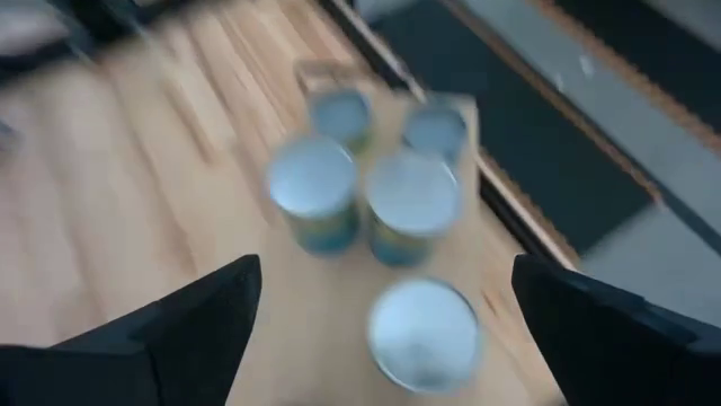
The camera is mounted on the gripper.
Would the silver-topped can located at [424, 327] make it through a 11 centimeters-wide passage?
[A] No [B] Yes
B
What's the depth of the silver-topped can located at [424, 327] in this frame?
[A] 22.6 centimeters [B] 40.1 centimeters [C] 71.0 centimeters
A
